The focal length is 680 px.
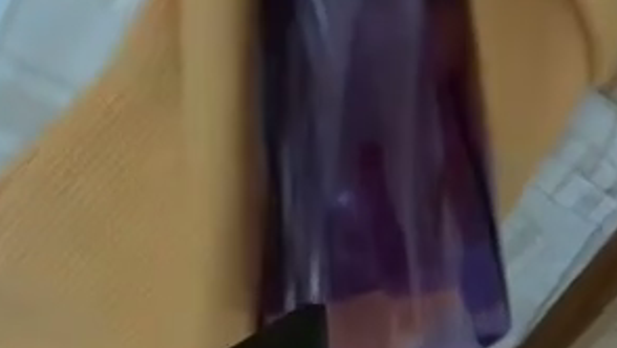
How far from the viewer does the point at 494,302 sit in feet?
0.671

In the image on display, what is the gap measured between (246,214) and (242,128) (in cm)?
2.8

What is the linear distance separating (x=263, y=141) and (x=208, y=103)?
2.5cm

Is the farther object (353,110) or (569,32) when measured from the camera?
(569,32)

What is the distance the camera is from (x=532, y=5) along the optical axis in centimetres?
23.2

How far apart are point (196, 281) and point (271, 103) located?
6.8 centimetres

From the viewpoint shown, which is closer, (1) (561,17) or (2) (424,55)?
(2) (424,55)

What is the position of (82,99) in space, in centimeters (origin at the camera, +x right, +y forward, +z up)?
(-8.0, 26.7, 2.6)

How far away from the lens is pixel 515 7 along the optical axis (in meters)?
0.234

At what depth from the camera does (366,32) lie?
7.87 inches

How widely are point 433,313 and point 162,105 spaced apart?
0.125m

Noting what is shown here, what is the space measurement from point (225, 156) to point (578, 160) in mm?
140

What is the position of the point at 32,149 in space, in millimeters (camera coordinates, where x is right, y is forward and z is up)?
(-99, 272, 8)

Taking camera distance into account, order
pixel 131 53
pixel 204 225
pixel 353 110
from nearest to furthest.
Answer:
pixel 353 110
pixel 204 225
pixel 131 53

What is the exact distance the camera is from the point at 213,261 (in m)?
0.232

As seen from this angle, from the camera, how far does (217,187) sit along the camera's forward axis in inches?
8.99

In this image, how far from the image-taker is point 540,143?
0.809ft

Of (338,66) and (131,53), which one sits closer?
(338,66)

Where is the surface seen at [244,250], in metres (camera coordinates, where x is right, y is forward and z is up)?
(-0.020, 0.229, -0.025)

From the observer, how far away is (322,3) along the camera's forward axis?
0.660 feet

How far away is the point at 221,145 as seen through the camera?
22.8 centimetres

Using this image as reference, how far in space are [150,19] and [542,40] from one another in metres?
0.137

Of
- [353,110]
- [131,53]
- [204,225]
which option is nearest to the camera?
[353,110]
